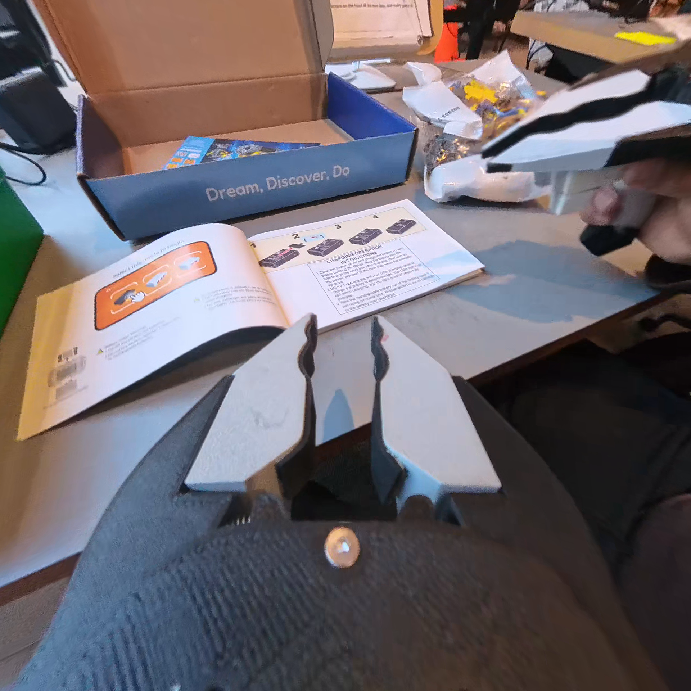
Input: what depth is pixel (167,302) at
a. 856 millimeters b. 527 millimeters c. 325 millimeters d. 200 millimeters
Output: d. 200 millimeters
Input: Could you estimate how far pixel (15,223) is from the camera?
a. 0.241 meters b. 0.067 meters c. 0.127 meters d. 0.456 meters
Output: a. 0.241 meters
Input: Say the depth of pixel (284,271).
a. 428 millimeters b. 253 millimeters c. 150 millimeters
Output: b. 253 millimeters
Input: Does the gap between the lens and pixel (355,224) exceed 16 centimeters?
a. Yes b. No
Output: a. Yes
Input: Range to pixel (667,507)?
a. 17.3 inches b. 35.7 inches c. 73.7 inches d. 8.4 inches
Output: d. 8.4 inches
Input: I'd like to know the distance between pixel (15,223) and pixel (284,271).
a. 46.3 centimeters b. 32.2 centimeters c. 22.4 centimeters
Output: c. 22.4 centimeters
